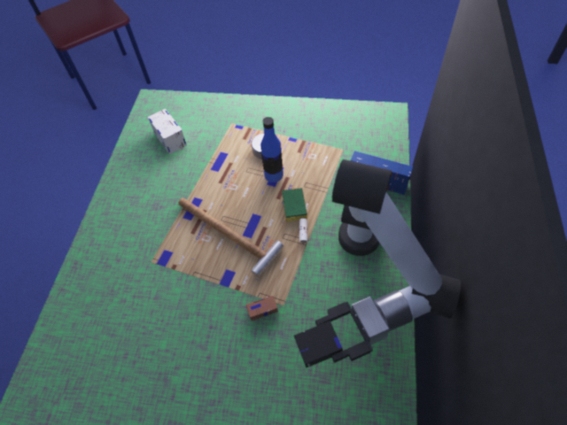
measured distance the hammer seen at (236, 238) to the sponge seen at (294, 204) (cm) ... 19
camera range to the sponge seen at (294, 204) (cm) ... 129
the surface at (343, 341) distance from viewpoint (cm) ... 110
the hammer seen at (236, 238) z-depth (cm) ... 124
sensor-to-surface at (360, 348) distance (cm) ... 95
